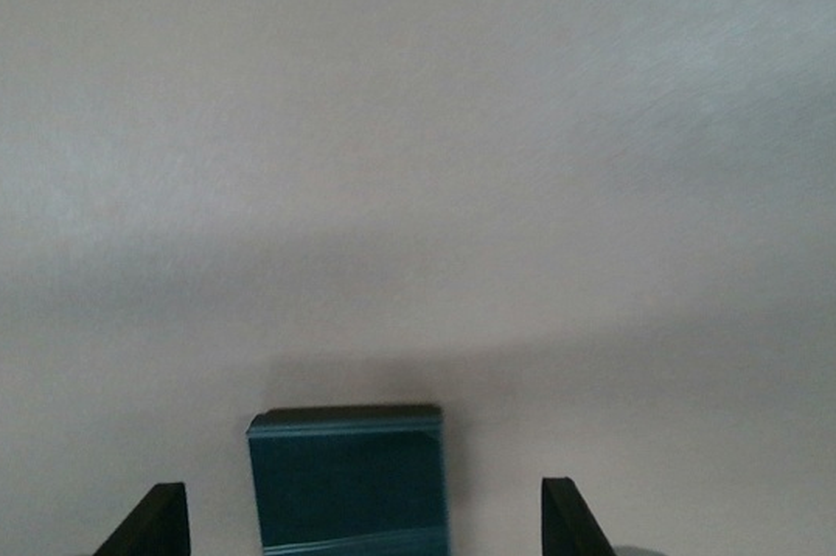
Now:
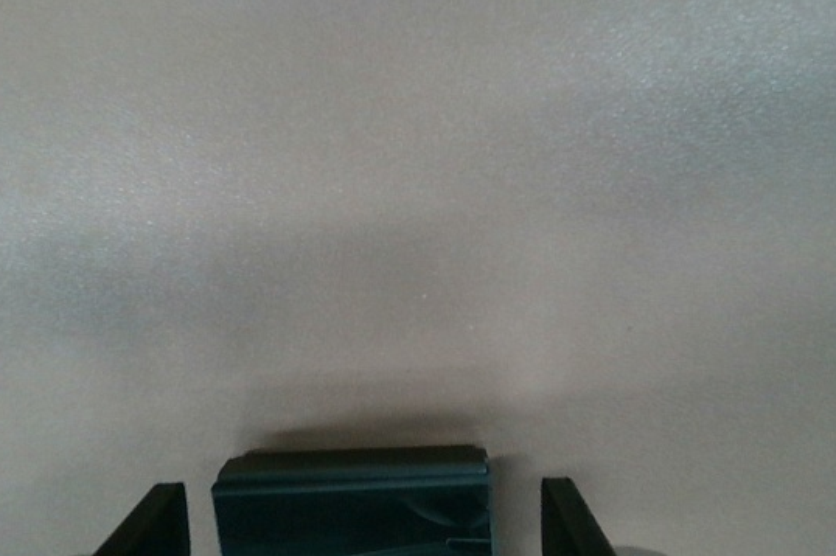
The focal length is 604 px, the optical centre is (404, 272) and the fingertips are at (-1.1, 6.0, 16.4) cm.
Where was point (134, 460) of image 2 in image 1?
[181, 414]
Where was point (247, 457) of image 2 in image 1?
[272, 413]
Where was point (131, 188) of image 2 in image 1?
[173, 204]
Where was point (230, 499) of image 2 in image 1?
[263, 440]
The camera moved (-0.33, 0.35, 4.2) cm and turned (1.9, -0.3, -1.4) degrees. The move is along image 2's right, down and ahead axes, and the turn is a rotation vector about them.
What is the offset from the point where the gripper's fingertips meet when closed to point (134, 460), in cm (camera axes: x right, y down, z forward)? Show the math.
Match in image 1: (181, 414)
Lens distortion: small
Corrected for the turn = (181, 414) rotated by (-1.9, 0.3, 1.4) degrees = (179, 429)
Shift in x = 179 - 134 = 45 px
Pixels from centre = 179 - 404 = -225 px
Depth = (focal length * move right - pixels from centre * move ahead) / shift = (604 * (-0.33) - (-225) * 4.2) / 45 = (-199.32 - (-945)) / 45 = 745.68 / 45 = 16.6 cm
Right of the camera = (x - centre x) * depth / focal length = (134 - 404) * 16.6 / 604 = -7.4 cm
Down from the camera = (y - centre y) * depth / focal length = (460 - 272) * 16.6 / 604 = 5.2 cm
From the fingertips = (right, down, depth) - fingertips = (-7.4, 5.2, 16.6) - (-1.1, 6.0, 16.4) = (-6.3, -0.8, 0.2) cm
If I closed now, would that point be between the fingertips? no
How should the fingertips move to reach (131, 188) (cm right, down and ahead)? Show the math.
Match in image 1: (173, 204)
Lens distortion: small
Corrected for the turn = (173, 204) rotated by (-1.9, 0.3, 1.4) degrees = (179, 219)
Shift in x = 179 - 131 = 48 px
Pixels from centre = 179 - 404 = -225 px
Depth = (focal length * move right - pixels from centre * move ahead) / shift = (604 * (-0.33) - (-225) * 4.2) / 48 = (-199.32 - (-945)) / 48 = 745.68 / 48 = 15.5 cm
Right of the camera = (x - centre x) * depth / focal length = (131 - 404) * 15.5 / 604 = -7.0 cm
Down from the camera = (y - centre y) * depth / focal length = (188 - 272) * 15.5 / 604 = -2.2 cm
From the fingertips = (right, down, depth) - fingertips = (-7.0, -2.2, 15.5) - (-1.1, 6.0, 16.4) = (-5.9, -8.2, -0.9) cm
If I closed now, would that point be between the fingertips? no
